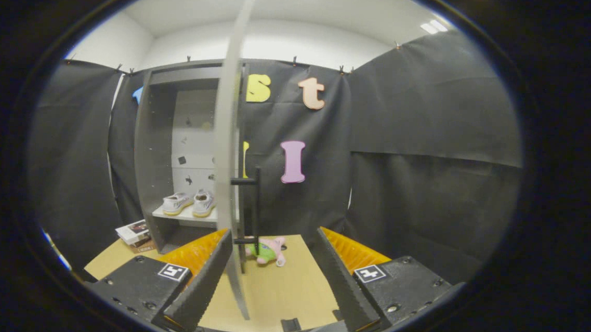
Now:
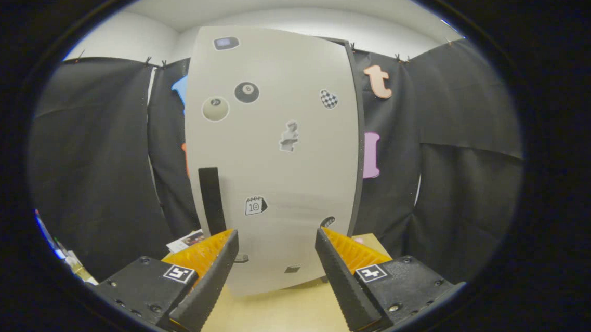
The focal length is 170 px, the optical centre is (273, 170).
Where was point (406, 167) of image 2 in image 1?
[335, 173]
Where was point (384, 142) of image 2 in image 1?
[310, 150]
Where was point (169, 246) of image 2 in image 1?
[118, 231]
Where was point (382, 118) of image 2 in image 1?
[311, 128]
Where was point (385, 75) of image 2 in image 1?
[320, 87]
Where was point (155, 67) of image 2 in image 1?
[124, 73]
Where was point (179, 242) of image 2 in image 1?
[125, 228]
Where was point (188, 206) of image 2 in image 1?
[136, 200]
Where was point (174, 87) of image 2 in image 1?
[135, 93]
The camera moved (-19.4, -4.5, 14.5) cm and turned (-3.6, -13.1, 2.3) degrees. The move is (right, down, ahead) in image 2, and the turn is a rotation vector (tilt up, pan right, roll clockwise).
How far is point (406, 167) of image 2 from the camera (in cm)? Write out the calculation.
In image 1: (335, 173)
Lens distortion: too large to triangulate
Estimated depth ≈ 87.6 cm
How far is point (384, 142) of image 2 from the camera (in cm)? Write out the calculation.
In image 1: (310, 150)
Lens distortion: too large to triangulate
Estimated depth ≈ 86.5 cm
